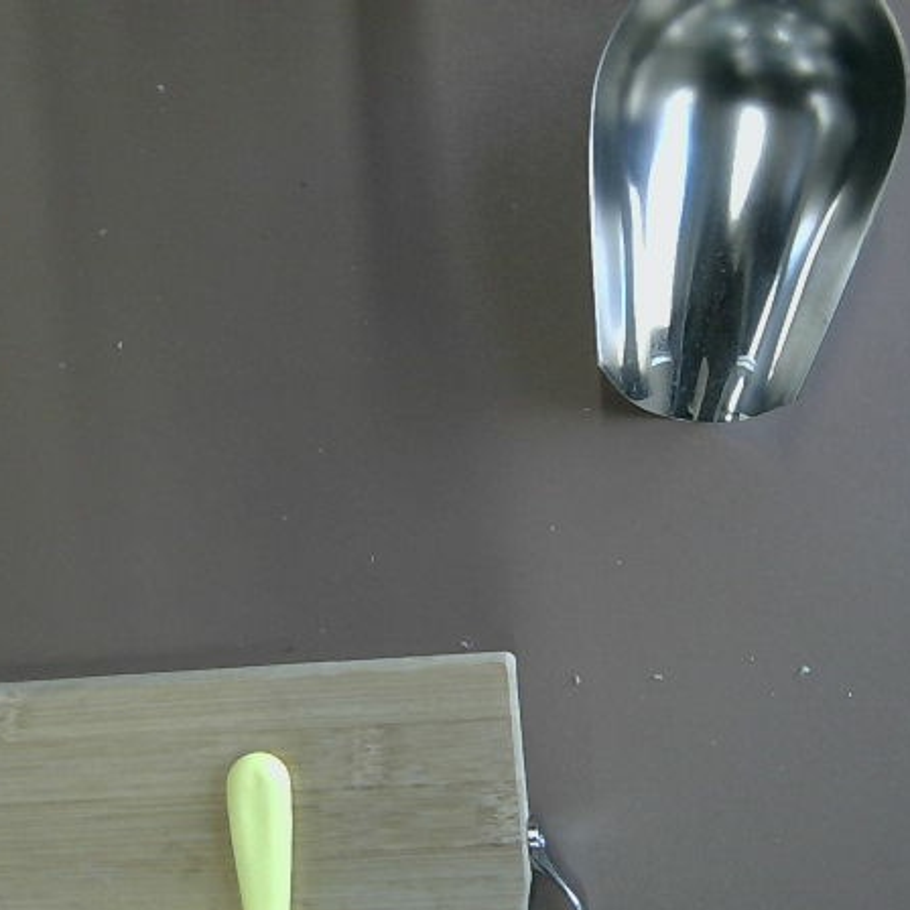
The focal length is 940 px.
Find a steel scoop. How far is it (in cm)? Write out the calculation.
Location: (748, 116)
Edge pixels: (592, 210), (874, 210)
Size in the image = 874 − 592 = 282 px
Physical size ≈ 9.0 cm
Distance = focal length × physical size ÷ size in the image = 940 × 9.0 ÷ 282 = 30.0 cm
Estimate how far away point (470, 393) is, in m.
0.34
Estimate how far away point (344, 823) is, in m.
0.33
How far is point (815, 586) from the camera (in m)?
0.33
